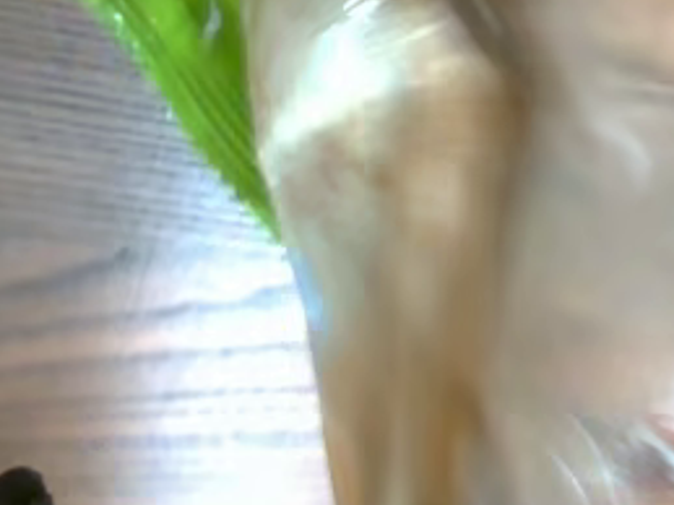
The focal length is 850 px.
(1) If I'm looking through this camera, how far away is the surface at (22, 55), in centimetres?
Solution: approximately 15 cm
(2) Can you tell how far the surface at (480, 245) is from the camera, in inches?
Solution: approximately 7 in
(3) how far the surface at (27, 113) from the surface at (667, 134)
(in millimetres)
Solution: approximately 125 mm
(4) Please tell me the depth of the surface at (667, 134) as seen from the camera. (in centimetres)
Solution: approximately 17 cm
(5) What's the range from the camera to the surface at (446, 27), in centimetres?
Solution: approximately 15 cm
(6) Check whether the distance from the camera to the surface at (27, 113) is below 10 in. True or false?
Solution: true
